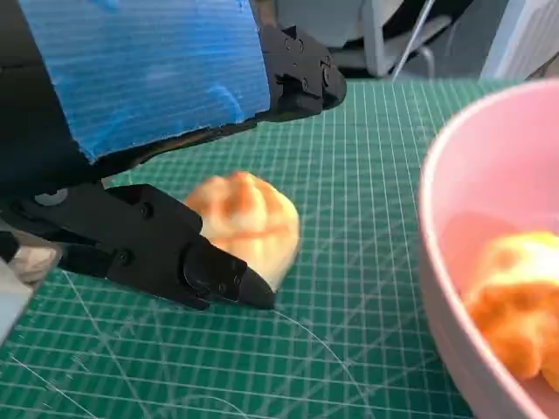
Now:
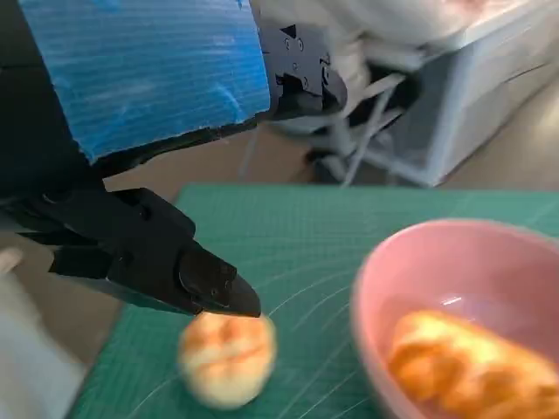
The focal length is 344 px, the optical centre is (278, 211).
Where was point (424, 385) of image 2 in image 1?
[533, 357]
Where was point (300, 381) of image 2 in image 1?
[316, 338]
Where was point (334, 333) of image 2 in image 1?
[370, 269]
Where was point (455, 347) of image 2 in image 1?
out of view
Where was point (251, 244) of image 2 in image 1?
[254, 151]
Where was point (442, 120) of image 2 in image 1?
[503, 27]
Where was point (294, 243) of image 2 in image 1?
[314, 148]
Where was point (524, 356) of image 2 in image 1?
out of view
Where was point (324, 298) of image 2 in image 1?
[356, 220]
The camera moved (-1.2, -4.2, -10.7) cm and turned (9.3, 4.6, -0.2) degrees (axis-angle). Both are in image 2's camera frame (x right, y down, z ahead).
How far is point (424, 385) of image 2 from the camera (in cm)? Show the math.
Match in image 1: (533, 357)
Lens distortion: small
Corrected for the turn = (533, 357) rotated by (-9.3, -4.6, 0.2) degrees = (511, 418)
Parallax in x = 511 − 424 = 87 px
Pixels from centre = 511 − 278 = 233 px
Depth = (focal length × move right − pixels from centre × move ahead) ÷ parallax = (344 × (-1.2) − 233 × (-10.7)) ÷ 87 = (-412.8 − (-2493.1)) ÷ 87 = 2080.3 ÷ 87 = 23.9 cm
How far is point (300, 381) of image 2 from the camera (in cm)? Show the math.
Match in image 1: (316, 338)
Lens distortion: small
Corrected for the turn = (316, 338) rotated by (-9.3, -4.6, 0.2) degrees = (289, 405)
Parallax in y = 405 − 381 = 24 px
Pixels from centre = 405 − 211 = 194 px
Depth = (focal length × move down − pixels from centre × move ahead) ÷ parallax = (344 × (-4.2) − 194 × (-10.7)) ÷ 24 = (-1444.8 − (-2075.8)) ÷ 24 = 631 ÷ 24 = 26.3 cm
